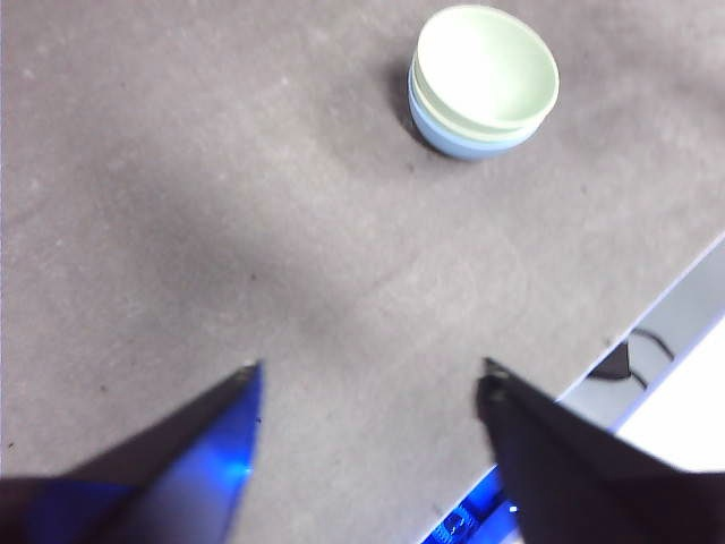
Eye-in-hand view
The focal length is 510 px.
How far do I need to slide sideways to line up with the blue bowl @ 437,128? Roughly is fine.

Right: 6 cm

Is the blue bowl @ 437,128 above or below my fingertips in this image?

Above

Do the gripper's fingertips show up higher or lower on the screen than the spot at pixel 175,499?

Higher

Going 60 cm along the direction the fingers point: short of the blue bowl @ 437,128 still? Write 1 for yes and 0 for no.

0

